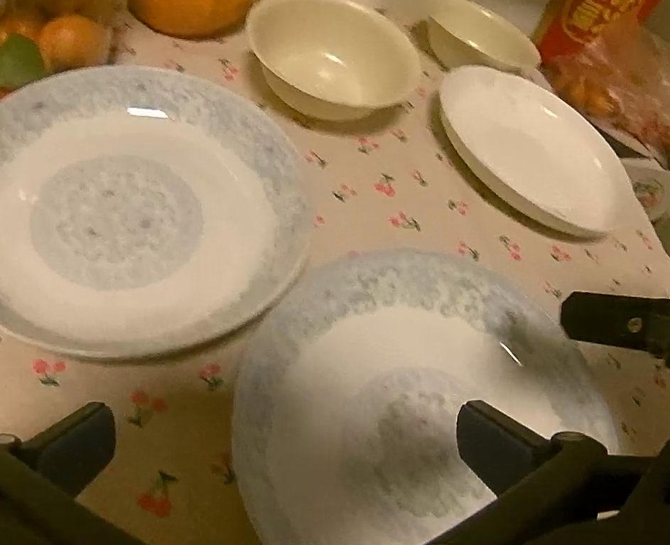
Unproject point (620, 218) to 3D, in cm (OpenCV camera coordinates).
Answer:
(21.4, -4.1, 35.1)

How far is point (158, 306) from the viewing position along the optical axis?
214mm

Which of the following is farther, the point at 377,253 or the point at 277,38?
the point at 277,38

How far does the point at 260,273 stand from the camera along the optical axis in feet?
0.76

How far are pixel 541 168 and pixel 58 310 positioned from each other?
1.137ft

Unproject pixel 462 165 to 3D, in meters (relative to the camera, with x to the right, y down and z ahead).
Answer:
(0.088, -0.072, 0.349)

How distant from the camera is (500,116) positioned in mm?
400

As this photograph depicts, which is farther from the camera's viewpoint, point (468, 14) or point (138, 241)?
point (468, 14)

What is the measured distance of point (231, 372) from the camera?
213 mm

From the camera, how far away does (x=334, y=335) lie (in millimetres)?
232

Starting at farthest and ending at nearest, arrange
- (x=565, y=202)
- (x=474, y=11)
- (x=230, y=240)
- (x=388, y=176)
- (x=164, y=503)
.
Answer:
(x=474, y=11)
(x=565, y=202)
(x=388, y=176)
(x=230, y=240)
(x=164, y=503)

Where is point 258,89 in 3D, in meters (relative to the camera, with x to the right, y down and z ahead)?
(-0.049, -0.121, 0.331)

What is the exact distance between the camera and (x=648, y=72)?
597 mm

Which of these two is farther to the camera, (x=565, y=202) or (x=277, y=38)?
(x=565, y=202)

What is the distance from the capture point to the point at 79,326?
0.645 feet

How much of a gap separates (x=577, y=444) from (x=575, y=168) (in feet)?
1.17

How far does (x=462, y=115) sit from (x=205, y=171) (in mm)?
206

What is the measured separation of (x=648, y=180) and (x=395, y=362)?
646mm

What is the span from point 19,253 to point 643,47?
2.576 ft

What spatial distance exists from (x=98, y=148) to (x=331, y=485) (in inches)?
7.80

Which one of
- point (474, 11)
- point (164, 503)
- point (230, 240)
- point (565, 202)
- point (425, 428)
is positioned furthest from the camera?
point (474, 11)

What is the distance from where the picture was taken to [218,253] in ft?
0.78

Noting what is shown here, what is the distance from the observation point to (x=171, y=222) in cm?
23.9
